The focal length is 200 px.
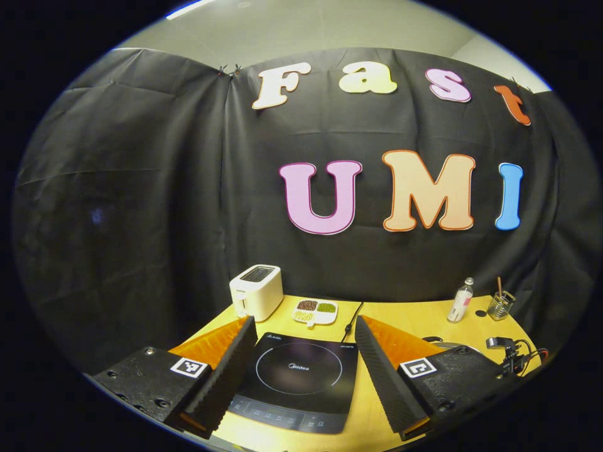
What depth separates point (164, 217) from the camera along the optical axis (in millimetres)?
584

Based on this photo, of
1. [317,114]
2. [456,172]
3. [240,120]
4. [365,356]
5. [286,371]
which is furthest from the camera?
[240,120]

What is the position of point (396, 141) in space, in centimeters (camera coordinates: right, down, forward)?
(31.3, -32.4, 56.3)

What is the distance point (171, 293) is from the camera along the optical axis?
57.2 cm

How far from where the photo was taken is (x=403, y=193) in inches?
22.71

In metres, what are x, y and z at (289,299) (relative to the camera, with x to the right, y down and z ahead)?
(-0.051, 0.334, 0.758)

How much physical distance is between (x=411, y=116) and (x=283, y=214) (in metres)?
0.629

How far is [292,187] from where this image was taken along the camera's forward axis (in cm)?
70.9

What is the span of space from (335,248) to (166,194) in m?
0.650

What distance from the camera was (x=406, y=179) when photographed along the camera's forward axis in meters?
0.564

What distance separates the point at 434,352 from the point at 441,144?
28.24 inches

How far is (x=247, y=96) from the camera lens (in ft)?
2.378

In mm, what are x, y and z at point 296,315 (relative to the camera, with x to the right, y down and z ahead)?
(-18, 349, 628)

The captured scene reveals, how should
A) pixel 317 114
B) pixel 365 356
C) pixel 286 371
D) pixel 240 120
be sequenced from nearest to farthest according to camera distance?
pixel 365 356, pixel 286 371, pixel 317 114, pixel 240 120

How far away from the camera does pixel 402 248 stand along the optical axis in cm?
61.8

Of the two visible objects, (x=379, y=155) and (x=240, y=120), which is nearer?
(x=379, y=155)

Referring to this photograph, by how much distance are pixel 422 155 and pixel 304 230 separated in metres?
0.515

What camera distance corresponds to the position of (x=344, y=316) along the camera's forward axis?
2.033 ft

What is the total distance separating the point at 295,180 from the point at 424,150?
47.5cm

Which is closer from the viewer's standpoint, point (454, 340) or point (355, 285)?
point (454, 340)

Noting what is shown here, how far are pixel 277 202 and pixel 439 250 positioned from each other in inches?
24.74

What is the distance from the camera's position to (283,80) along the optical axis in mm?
659

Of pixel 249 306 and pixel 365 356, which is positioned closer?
pixel 365 356
